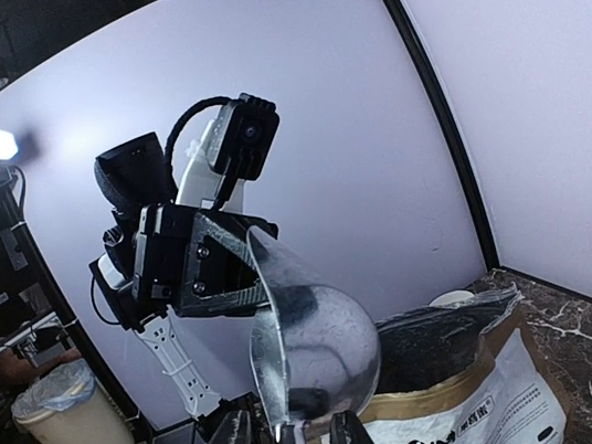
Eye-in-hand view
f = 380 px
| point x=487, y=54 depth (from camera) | 649 millimeters |
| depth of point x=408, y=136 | 867 millimeters |
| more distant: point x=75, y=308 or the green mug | not found |
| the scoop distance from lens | 112 millimeters |
